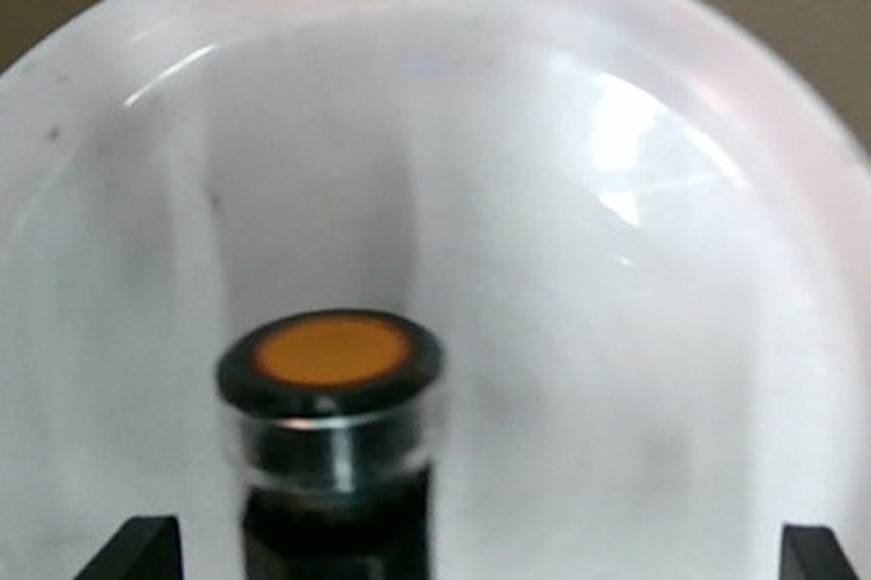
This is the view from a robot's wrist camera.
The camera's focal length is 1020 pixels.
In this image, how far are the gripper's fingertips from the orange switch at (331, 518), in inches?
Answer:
1.1 in
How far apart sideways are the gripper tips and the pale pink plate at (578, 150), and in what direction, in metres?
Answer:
Right by 0.015 m
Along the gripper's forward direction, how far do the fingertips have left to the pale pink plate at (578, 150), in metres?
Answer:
0.019 m
